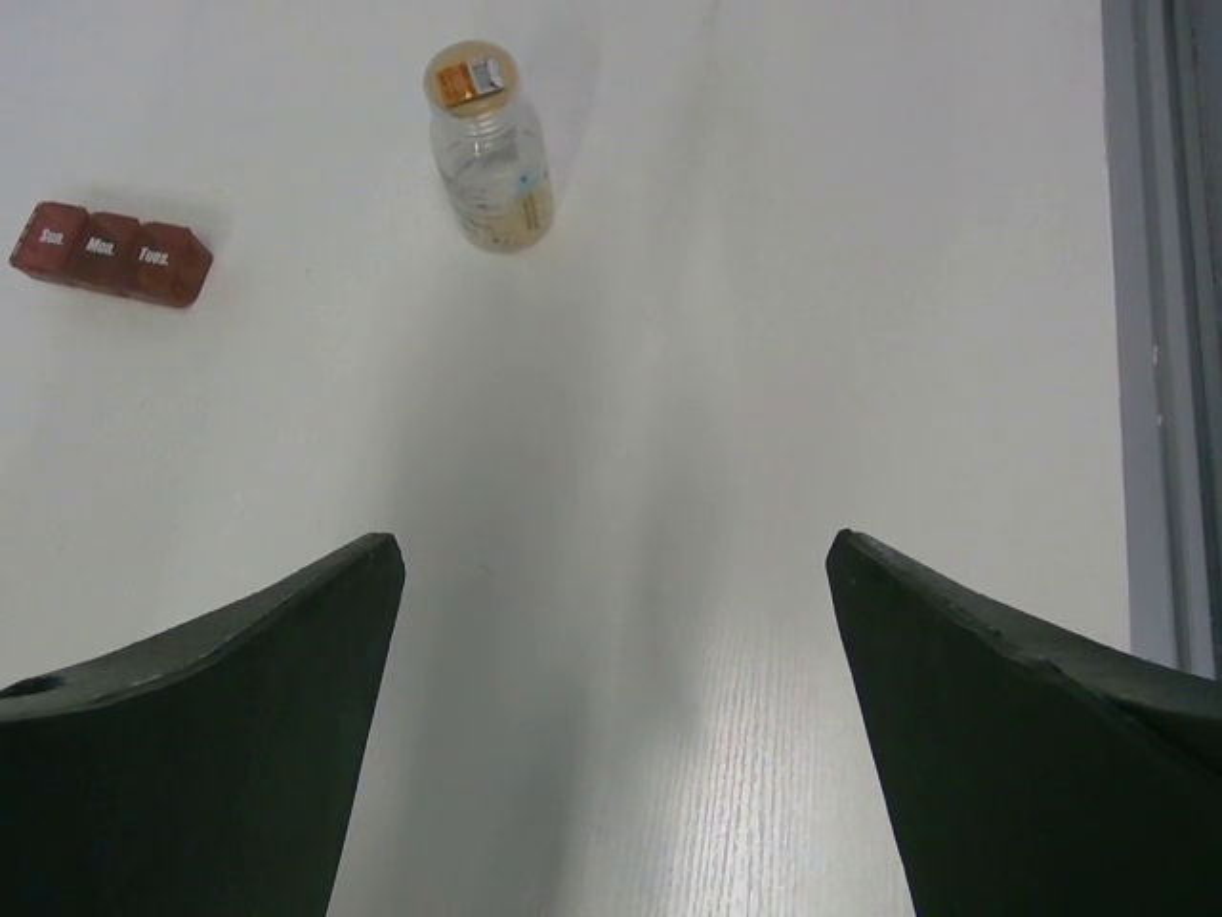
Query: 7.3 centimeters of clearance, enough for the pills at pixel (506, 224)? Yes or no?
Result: Yes.
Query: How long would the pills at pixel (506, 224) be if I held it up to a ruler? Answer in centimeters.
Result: Maybe 9.9 centimeters.
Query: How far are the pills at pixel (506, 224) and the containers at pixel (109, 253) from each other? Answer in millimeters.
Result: Roughly 196 millimeters.
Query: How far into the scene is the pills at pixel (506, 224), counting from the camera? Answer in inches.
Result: It's about 14.2 inches away.
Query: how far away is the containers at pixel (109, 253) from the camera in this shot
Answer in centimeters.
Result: That's 36.2 centimeters.
